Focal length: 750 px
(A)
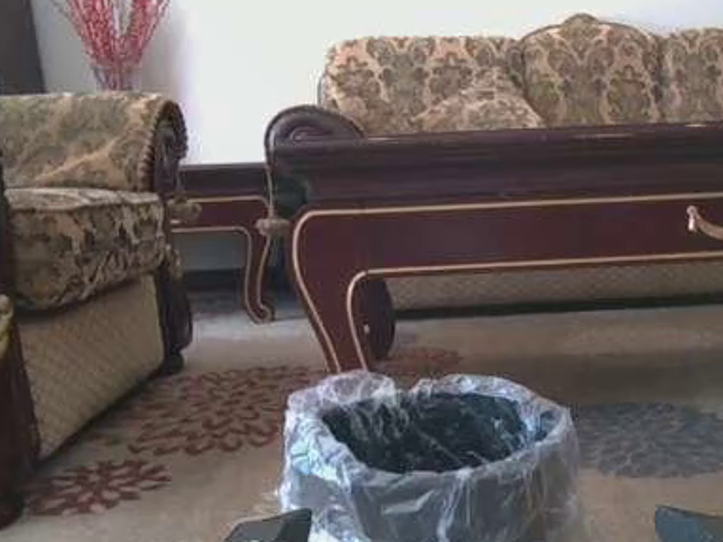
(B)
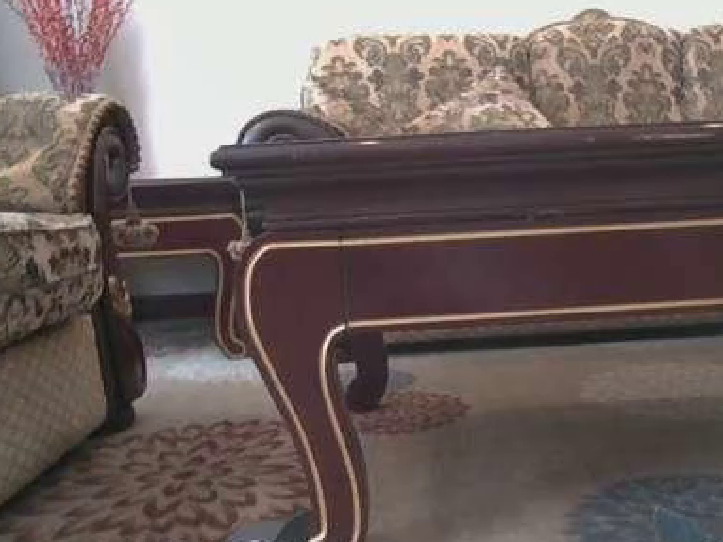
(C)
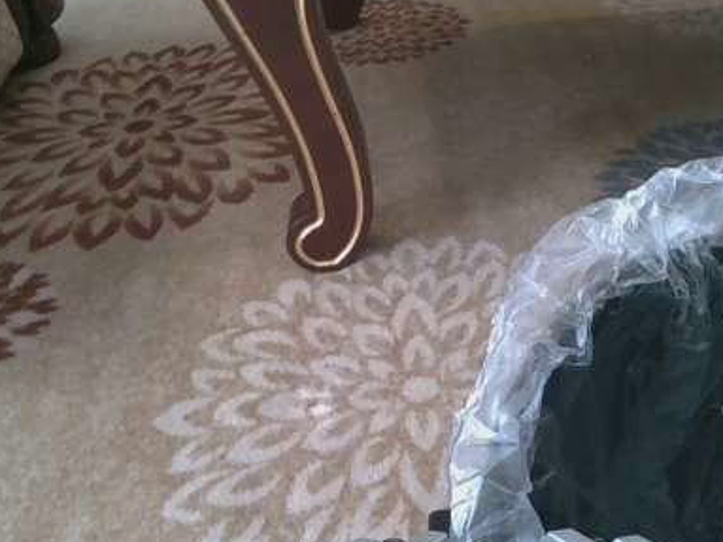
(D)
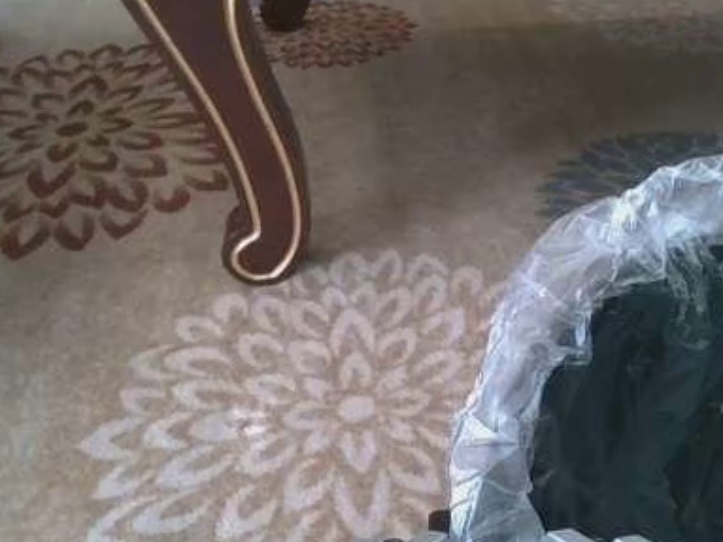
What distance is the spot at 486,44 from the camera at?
The spot at 486,44 sits about 1.26 meters away.
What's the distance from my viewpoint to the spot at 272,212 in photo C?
0.91 meters, roughly.
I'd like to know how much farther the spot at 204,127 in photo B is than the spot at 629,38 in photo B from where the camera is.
Roughly 0.39 meters farther from the camera.
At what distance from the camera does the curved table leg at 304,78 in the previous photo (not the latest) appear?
Somewhere near 0.69 meters.
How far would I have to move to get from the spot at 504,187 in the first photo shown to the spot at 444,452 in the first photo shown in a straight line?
I get 0.56 meters.
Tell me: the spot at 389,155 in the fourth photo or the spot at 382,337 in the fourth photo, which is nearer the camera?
The spot at 382,337 in the fourth photo is in front.
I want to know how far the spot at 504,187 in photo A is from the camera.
The depth is 1.13 meters.
